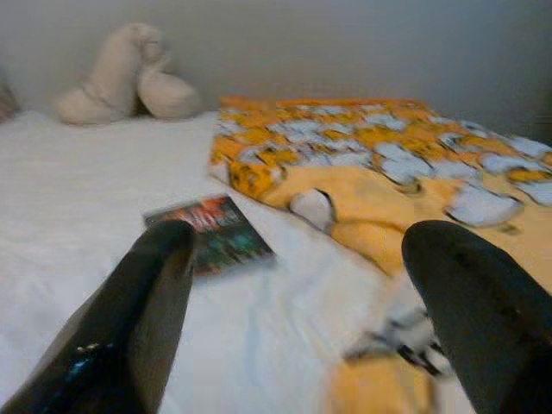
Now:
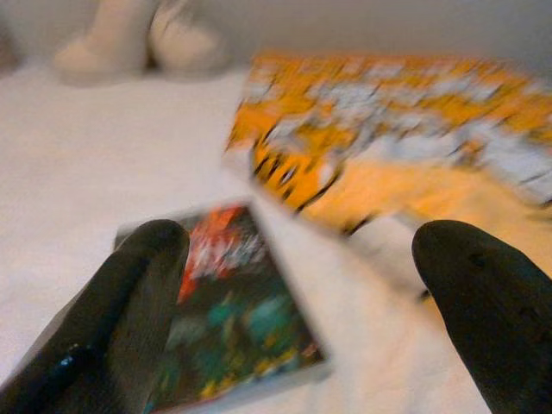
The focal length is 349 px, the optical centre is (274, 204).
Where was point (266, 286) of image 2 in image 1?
[241, 231]
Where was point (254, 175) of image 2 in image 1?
[230, 179]
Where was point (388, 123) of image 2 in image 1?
[326, 146]
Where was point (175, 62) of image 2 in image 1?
[160, 105]
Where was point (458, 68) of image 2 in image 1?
[383, 108]
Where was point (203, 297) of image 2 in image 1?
[205, 237]
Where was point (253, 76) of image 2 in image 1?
[224, 116]
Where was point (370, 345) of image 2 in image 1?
[300, 254]
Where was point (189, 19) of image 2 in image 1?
[170, 73]
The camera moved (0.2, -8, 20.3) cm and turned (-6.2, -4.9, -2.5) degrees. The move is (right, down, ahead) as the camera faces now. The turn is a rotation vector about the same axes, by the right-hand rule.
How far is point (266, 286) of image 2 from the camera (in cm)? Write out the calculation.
Match in image 1: (241, 231)
Lens distortion: small
Corrected for the turn = (241, 231) rotated by (6.2, 4.9, 2.5) degrees = (271, 192)
Disparity in y = 192 − 286 = -94 px
Pixels from centre = 192 − 204 = -12 px
Depth = (focal length × move down − pixels from centre × move ahead) ÷ disparity = (349 × (-8) − (-12) × 20.3) ÷ (-94) = (-2792 − (-243.6)) ÷ (-94) = -2548.4 ÷ (-94) = 27.1 cm
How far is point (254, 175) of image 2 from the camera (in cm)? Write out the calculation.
Match in image 1: (230, 179)
Lens distortion: small
Corrected for the turn = (230, 179) rotated by (6.2, 4.9, 2.5) degrees = (262, 140)
Disparity in y = 140 − 175 = -35 px
Pixels from centre = 140 − 204 = -64 px
Depth = (focal length × move down − pixels from centre × move ahead) ÷ disparity = (349 × (-8) − (-64) × 20.3) ÷ (-35) = (-2792 − (-1299.2)) ÷ (-35) = -1492.8 ÷ (-35) = 42.7 cm
